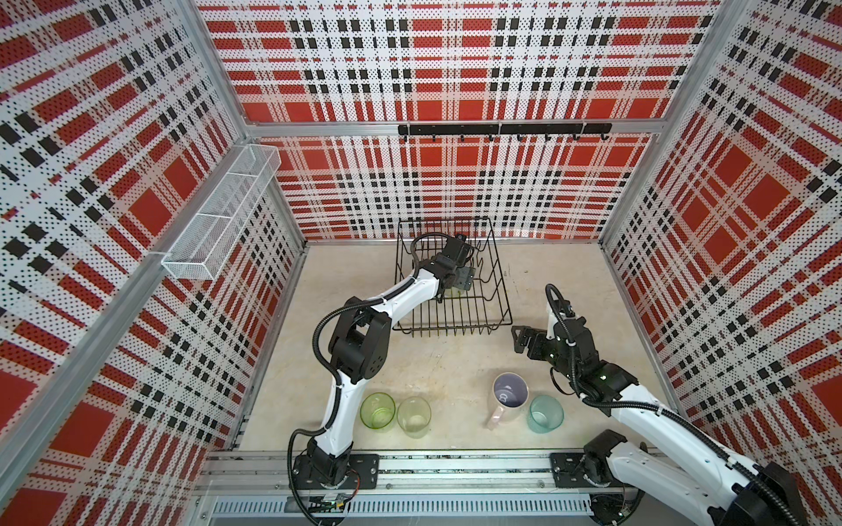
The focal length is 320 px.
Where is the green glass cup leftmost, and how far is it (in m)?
(378, 408), 0.832 m
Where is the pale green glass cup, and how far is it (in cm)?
(414, 408), 73.9 cm
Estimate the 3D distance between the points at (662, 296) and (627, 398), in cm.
57.1
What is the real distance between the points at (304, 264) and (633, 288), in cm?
116.9
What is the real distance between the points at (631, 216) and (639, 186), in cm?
11.5
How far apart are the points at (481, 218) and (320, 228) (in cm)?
62.1
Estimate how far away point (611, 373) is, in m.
0.58
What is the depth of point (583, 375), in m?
0.61
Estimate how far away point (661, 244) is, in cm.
96.4
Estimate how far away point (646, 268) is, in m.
1.04
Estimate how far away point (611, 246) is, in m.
1.25
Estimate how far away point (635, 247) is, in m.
1.10
